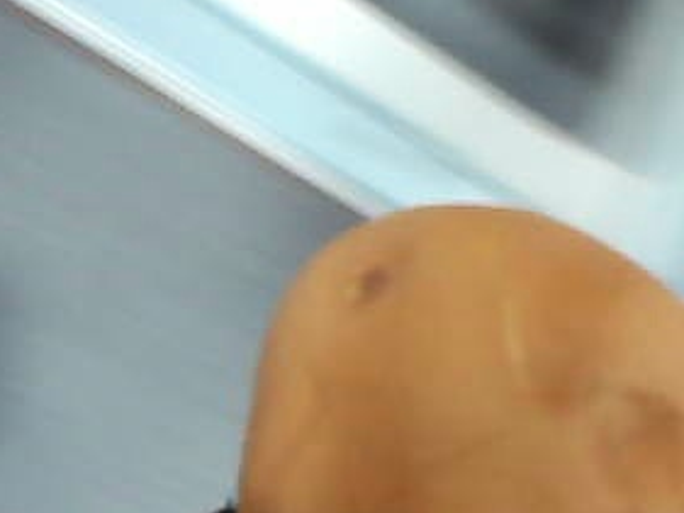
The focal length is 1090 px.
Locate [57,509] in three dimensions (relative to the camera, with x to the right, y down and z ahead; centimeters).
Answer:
(-6.6, 6.0, 27.0)

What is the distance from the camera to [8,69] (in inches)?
10.96

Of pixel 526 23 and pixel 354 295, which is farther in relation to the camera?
pixel 526 23

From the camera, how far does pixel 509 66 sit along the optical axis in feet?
1.009

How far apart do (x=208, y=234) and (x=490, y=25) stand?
0.320 feet

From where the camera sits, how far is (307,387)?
0.110 metres

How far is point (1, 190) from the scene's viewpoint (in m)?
0.275

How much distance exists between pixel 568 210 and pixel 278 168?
0.248ft

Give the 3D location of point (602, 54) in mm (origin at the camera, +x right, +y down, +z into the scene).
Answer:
(75, -59, 314)

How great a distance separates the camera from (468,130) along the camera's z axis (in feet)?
0.894

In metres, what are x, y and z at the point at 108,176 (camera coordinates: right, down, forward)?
(-0.056, -0.019, 0.281)

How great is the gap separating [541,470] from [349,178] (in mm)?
169

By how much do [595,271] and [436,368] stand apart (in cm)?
2.3

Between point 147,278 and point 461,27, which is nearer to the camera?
point 147,278

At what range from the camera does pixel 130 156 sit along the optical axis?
0.283m

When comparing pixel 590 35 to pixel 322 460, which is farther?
pixel 590 35

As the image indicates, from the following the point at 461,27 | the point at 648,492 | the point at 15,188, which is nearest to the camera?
the point at 648,492

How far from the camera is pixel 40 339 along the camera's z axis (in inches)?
10.76

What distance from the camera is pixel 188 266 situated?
0.283 metres

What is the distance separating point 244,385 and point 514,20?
12.6cm

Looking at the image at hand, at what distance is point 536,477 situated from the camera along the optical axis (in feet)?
0.319

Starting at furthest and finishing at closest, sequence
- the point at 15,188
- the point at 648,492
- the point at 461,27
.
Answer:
the point at 461,27 → the point at 15,188 → the point at 648,492
